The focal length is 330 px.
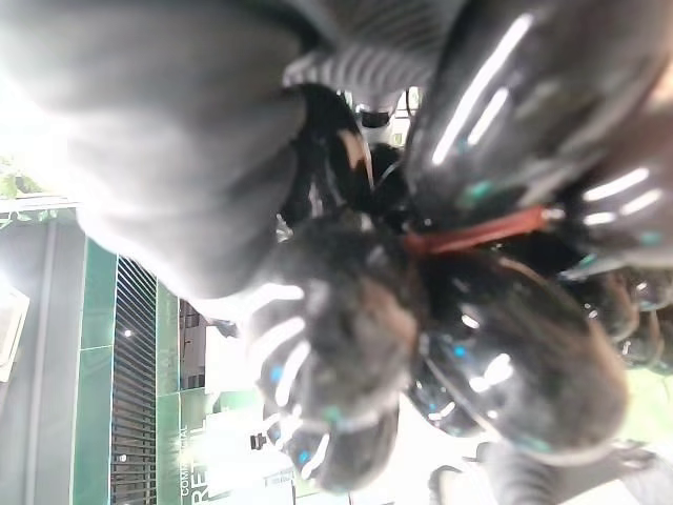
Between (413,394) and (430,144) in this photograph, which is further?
(413,394)

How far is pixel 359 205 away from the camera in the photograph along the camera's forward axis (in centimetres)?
6.9

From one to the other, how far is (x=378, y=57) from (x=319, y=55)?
11mm

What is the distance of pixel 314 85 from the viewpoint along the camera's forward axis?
0.210 feet

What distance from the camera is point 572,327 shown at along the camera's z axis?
55 millimetres

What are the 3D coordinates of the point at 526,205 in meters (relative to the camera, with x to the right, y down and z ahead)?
(0.032, -0.010, 0.052)

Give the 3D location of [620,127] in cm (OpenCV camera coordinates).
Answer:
(3.9, -1.8, 4.3)

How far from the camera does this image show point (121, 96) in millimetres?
41

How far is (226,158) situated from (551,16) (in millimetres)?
44

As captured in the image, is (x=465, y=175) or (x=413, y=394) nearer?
(x=465, y=175)

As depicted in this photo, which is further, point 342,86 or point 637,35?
point 342,86

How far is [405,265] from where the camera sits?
0.057m

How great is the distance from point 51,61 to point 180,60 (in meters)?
0.014

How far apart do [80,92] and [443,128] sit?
0.048m

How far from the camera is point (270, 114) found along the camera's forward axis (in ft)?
0.165

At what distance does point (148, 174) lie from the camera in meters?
0.048

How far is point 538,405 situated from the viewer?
0.053 m

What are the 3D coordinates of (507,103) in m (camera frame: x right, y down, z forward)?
(0.024, -0.021, 0.043)

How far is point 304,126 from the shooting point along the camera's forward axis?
0.064m

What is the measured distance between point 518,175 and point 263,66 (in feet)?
0.129
